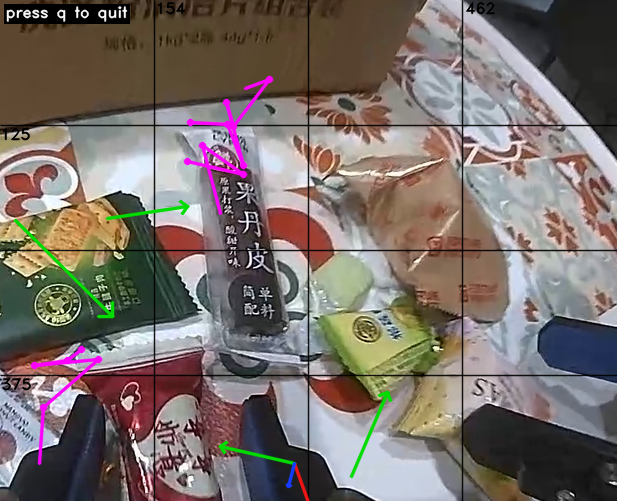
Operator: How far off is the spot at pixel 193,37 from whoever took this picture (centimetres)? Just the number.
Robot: 18.1
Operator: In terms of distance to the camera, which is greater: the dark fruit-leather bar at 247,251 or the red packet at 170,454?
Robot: dark fruit-leather bar
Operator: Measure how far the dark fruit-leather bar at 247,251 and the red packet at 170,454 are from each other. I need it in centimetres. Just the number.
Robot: 6.8
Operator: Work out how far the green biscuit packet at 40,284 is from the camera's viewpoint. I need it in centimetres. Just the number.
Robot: 13.0
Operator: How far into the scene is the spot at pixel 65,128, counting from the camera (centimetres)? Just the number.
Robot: 18.4
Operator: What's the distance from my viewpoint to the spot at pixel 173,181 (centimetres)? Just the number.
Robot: 18.4
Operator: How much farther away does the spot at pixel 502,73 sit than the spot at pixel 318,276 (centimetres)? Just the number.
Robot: 18.4
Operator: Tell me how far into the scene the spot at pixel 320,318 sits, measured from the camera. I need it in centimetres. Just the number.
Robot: 15.2
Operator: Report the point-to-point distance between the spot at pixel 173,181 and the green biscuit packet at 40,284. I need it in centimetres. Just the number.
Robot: 7.0
